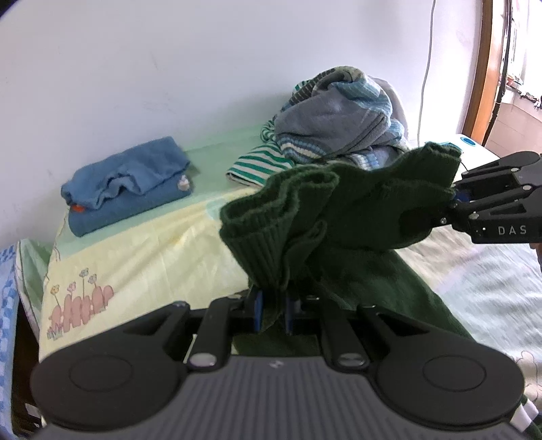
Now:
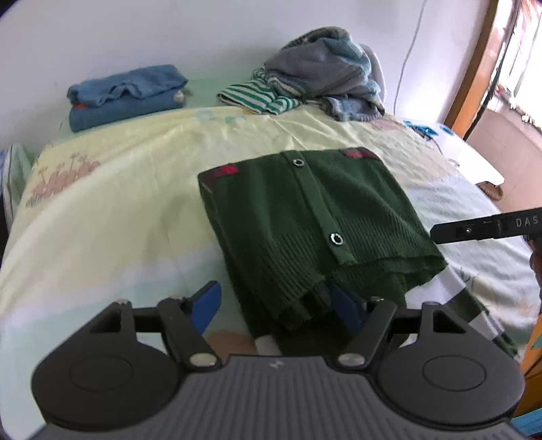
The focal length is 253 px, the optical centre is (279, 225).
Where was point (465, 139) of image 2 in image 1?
[484, 142]
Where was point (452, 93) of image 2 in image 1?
[466, 98]
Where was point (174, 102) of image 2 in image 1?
[179, 191]
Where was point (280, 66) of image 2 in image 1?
[292, 128]
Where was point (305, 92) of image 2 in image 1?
[325, 154]
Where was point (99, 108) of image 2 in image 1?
[98, 210]
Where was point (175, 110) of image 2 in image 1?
[183, 202]
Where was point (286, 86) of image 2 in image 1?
[303, 150]
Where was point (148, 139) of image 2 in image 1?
[159, 251]
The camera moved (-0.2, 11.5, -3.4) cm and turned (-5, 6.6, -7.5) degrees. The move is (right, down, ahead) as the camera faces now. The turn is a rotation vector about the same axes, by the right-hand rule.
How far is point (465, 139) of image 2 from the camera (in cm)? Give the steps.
Same point in image 1: (484, 142)
Lens distortion: too large to triangulate
Depth ≈ 141.4 cm
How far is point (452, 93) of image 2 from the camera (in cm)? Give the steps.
Same point in image 1: (466, 98)
Lens distortion: too large to triangulate
Depth ≈ 106.9 cm
